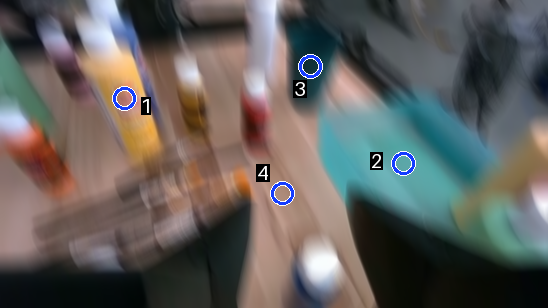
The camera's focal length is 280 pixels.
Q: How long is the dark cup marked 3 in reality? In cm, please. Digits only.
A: 12.2
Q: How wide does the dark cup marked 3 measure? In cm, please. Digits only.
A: 6.7
